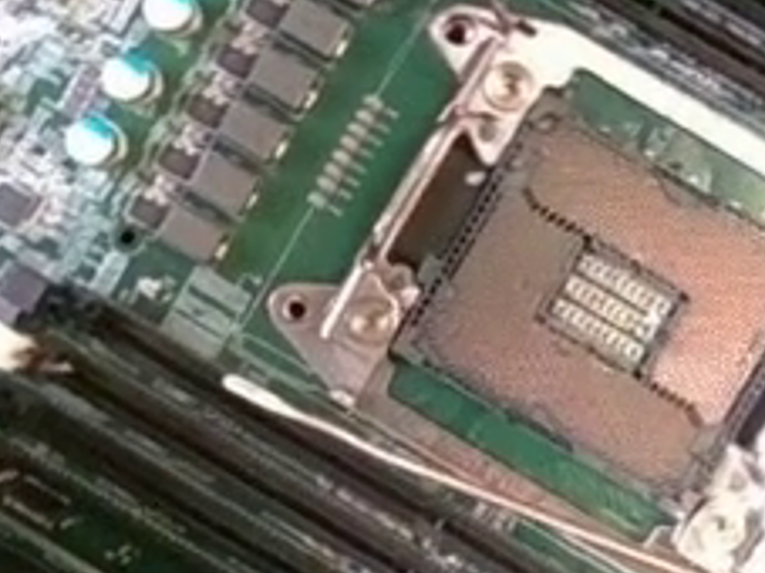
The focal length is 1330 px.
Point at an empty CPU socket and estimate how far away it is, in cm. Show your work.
Pixel: (608, 281)
Edges: (466, 222), (757, 391)
Size in pixels = √((757 - 466)² + (391 - 222)²) = 337 px
Physical size ≈ 5.8 cm
Depth = focal length × physical size / size in pixels = 1330 × 5.8 / 337 = 22.9 cm
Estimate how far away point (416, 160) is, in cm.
23.0
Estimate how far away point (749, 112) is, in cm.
23.2
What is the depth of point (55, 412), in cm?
23.4
